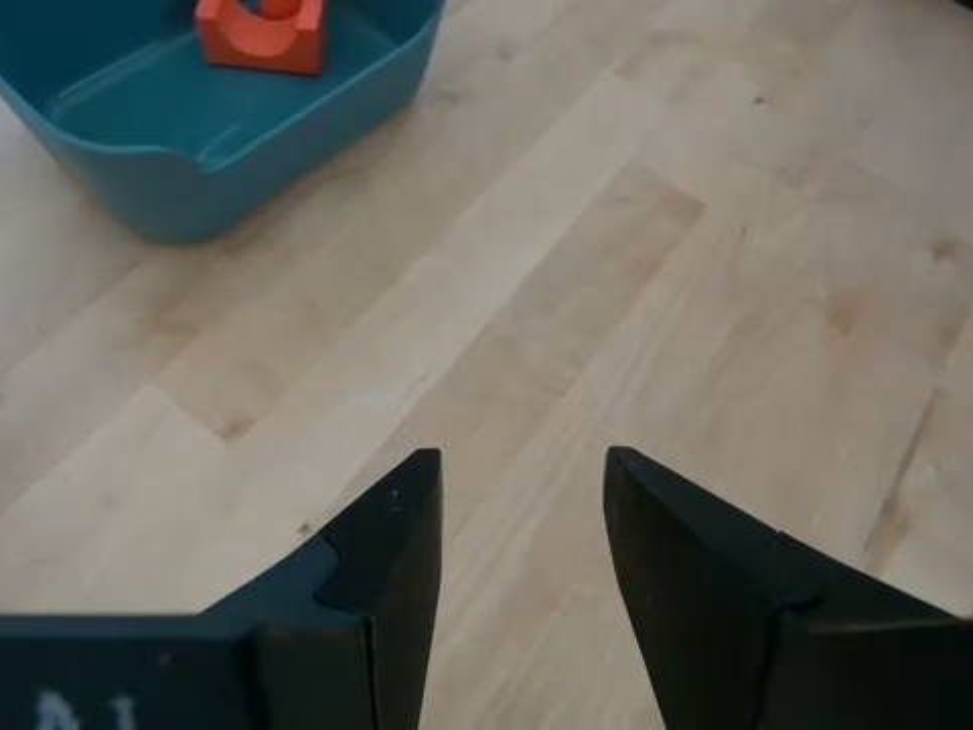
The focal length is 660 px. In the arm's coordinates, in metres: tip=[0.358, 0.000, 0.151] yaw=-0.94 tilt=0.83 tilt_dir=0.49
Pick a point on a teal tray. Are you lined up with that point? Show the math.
Teal tray: pixel (161, 118)
Going straight down, the gripper lands at: (422, 609)
Error right in the picture ≈ -0.140 m
Error up in the picture ≈ 0.232 m
Picture right, in the arm's axes = (cos(yaw), sin(yaw)) = (cos(-0.94), sin(-0.94)) = (0.590, -0.808)
Picture up, in the arm's axes = (-sin(yaw), cos(yaw)) = (0.808, 0.590)
Move = error right · picture right + error up · picture up = -0.140 · (0.590, -0.808) + 0.232 · (0.808, 0.590) = (0.105, 0.250) m
New position = tip + move = (0.358, 0.000) + (0.105, 0.250) = (0.463, 0.250) m
Distance to move = √(0.105² + 0.250²) = 0.271 m
Lined up (within 0.02 m)? 0.271 ≥ 0.02, so no
